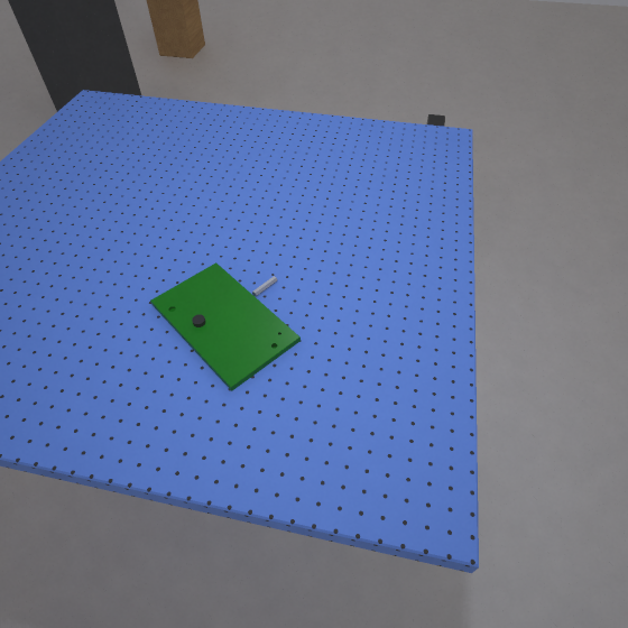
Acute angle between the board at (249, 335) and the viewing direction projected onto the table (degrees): 42
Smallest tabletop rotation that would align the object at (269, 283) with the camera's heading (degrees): 43
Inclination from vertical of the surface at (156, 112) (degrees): 90
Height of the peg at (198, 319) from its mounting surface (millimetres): 7
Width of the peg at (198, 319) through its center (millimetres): 17
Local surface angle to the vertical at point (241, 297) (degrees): 90
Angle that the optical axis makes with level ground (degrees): 50
